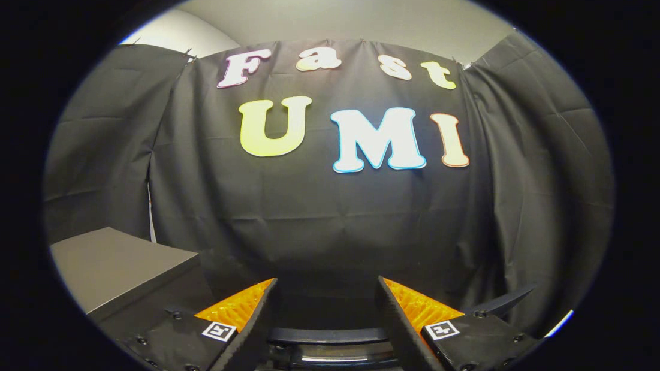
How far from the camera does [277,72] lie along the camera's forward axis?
2.664 feet

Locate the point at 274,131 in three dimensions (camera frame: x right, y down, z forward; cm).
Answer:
(-23.1, -26.3, 77.4)

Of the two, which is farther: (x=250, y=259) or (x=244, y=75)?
(x=244, y=75)

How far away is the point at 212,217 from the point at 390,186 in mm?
734

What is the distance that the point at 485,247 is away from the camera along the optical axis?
2.050ft

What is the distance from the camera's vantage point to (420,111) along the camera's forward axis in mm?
760

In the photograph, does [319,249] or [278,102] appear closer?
[319,249]

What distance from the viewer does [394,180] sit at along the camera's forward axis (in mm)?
723

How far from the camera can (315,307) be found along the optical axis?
668 millimetres

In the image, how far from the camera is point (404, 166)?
2.370ft

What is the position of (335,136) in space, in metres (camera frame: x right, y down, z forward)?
(0.021, -0.224, 0.755)

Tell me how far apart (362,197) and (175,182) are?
80.6 cm

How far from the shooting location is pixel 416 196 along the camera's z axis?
28.48 inches

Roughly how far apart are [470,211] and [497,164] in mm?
279

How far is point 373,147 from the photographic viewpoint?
0.734 metres

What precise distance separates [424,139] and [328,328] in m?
1.035

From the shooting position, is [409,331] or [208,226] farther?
[208,226]
